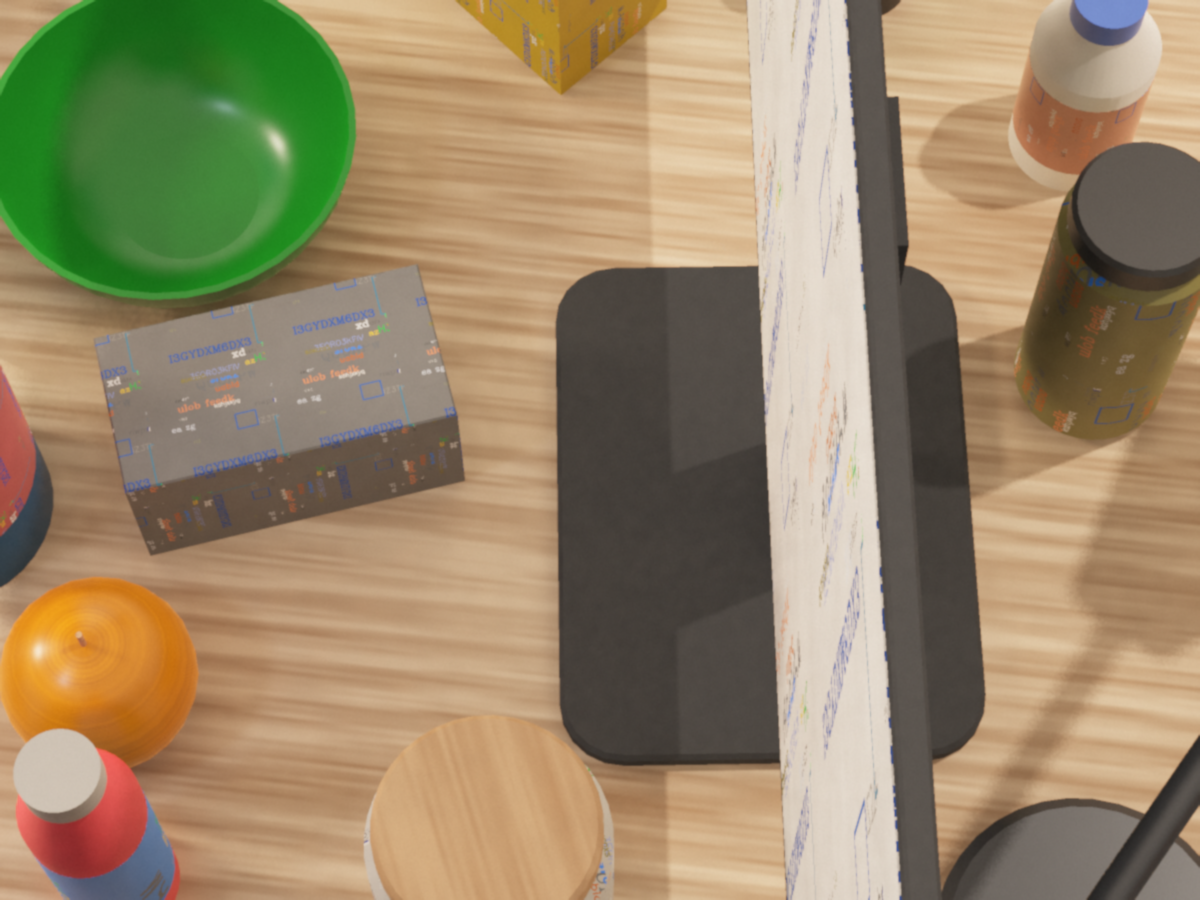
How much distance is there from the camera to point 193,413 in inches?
42.72

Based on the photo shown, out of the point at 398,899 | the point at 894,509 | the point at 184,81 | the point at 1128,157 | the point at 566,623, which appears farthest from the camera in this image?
the point at 184,81

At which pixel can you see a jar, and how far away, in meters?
(1114,293), 1.035 meters

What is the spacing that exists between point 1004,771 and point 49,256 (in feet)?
1.457

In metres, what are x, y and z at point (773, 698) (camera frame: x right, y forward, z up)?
(0.069, 1.096, -0.099)

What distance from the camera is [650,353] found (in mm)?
1159

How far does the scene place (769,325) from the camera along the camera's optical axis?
101.7 cm

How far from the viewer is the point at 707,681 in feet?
3.606

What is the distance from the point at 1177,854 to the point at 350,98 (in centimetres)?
45.6

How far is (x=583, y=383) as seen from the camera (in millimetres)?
1153

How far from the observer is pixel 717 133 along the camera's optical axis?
1214mm

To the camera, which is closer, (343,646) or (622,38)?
(343,646)

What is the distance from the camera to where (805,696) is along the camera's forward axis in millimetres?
874

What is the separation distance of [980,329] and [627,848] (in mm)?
273

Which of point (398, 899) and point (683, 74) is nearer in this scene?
point (398, 899)

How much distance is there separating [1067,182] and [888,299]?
55.1 cm

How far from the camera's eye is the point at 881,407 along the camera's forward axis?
0.654 meters

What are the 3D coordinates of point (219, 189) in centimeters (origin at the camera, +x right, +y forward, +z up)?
(-16.5, 119.8, 11.3)
